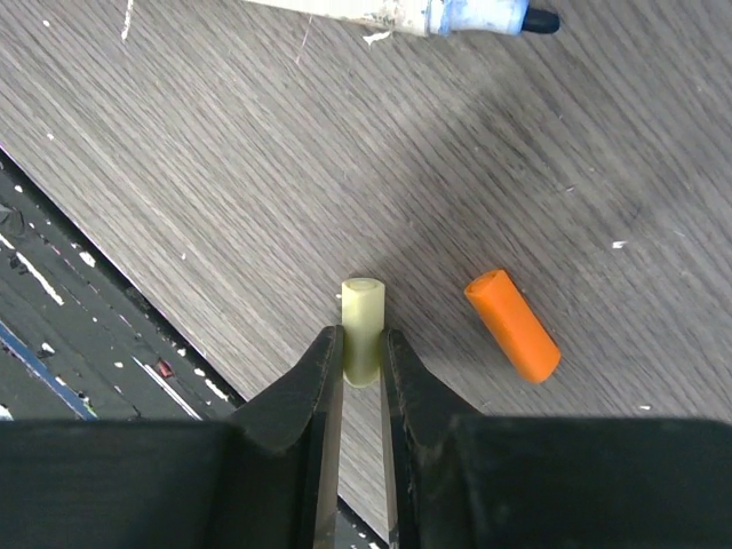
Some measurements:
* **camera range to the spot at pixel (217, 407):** 0.181m
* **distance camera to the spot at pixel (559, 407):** 0.144m
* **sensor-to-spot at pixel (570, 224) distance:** 0.124m
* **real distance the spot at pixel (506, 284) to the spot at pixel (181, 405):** 0.129m
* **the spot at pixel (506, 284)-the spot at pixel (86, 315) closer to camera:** the spot at pixel (506, 284)
